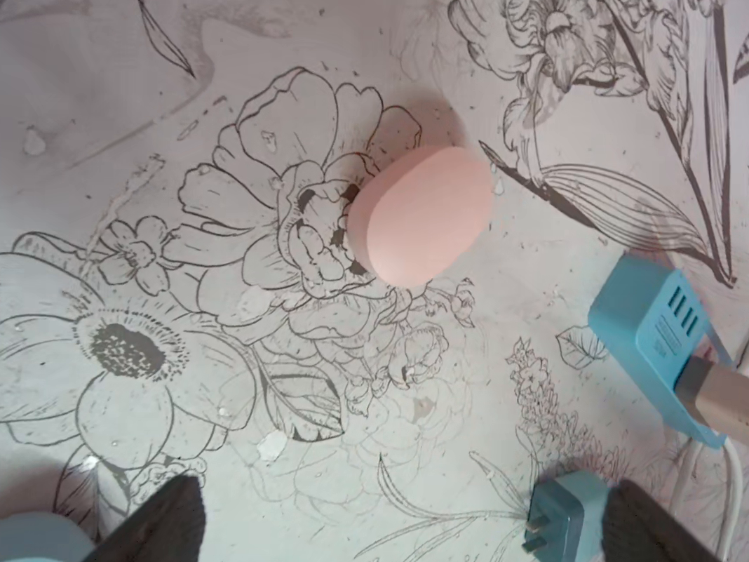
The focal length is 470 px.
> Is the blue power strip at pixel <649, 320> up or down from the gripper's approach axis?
Down.
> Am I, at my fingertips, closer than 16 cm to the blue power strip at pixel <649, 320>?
No.
